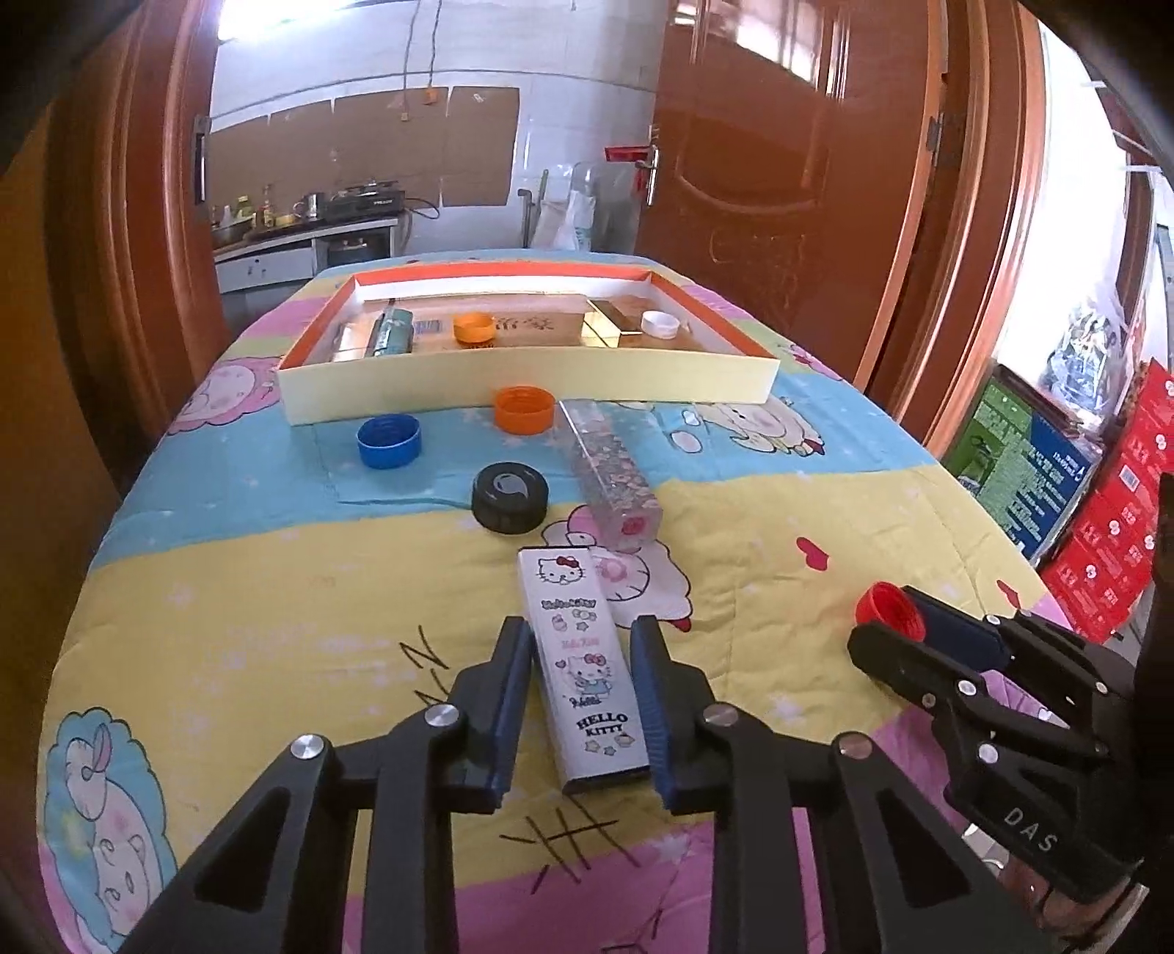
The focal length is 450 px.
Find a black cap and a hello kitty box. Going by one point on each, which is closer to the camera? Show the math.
Black cap: pixel (511, 494), depth ≈ 16.6 cm
Hello kitty box: pixel (593, 717), depth ≈ 10.6 cm
Comparison: 10.6 < 16.6
Closer: hello kitty box
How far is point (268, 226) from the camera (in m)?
1.40
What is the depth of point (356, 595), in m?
0.14
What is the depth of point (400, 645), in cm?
12.5
